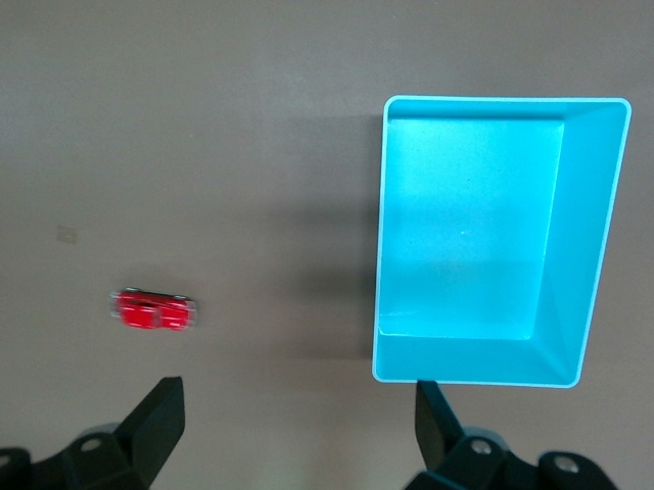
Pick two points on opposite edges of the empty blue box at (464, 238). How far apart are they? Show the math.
Actual size ≈ 25.2 cm
Endpoints: (379, 234), (605, 245)
Apparent size = sqrt((605 - 379)^2 + (245 - 234)^2) = 226 px
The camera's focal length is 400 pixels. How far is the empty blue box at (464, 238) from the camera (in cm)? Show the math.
Distance from the camera = focal length * actual size / apparent size = 400 * 25.2 / 226 = 44.6 cm
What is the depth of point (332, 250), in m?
0.53
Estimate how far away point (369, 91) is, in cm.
48.0
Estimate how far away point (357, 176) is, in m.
0.51
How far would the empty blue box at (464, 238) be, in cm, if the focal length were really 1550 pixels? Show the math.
Distance from the camera = focal length * actual size / apparent size = 1550 * 25.2 / 226 = 172.8 cm
